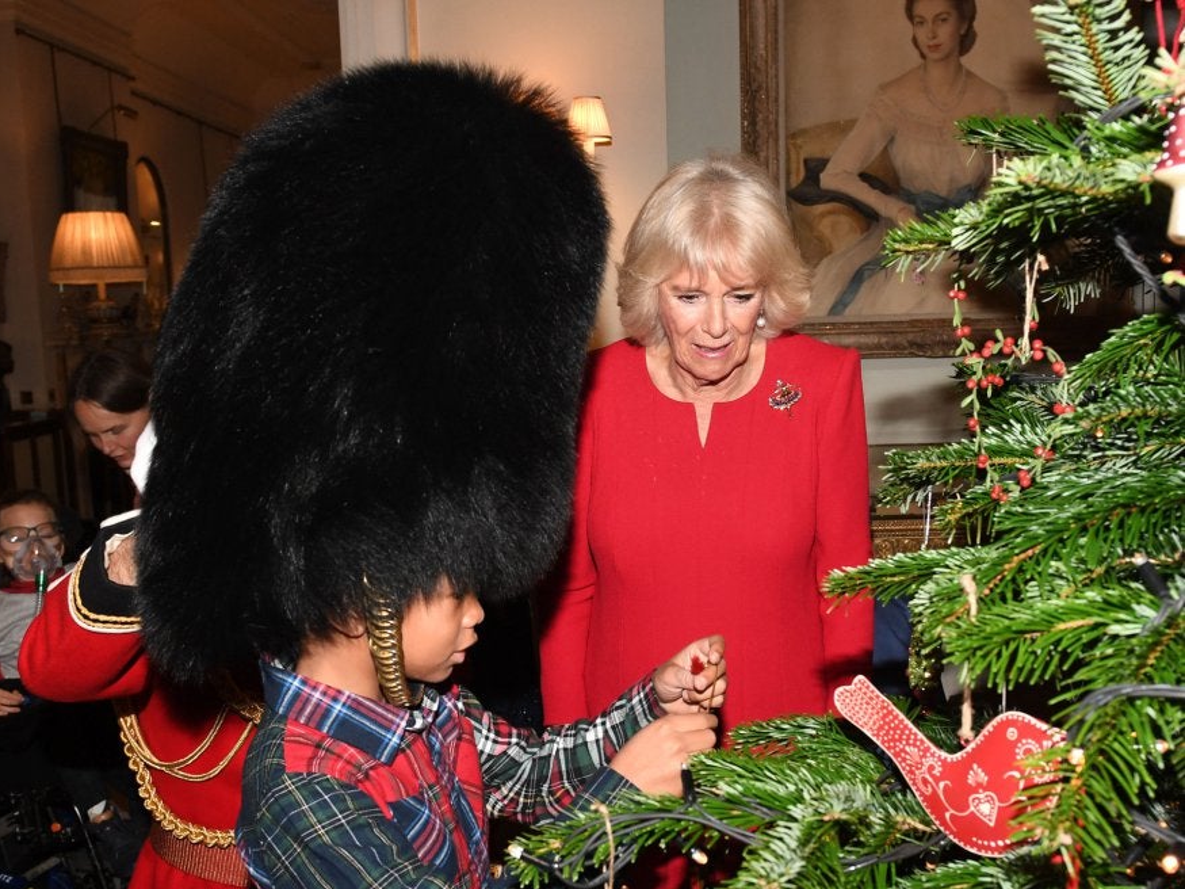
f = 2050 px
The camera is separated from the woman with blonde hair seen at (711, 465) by 2276 millimetres.
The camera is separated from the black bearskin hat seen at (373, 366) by 1586 millimetres.
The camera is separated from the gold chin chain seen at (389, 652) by 1627 millimetres.
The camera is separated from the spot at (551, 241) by 1642 millimetres.
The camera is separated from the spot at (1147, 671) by 1101 millimetres.
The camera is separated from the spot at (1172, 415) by 1257 millimetres.
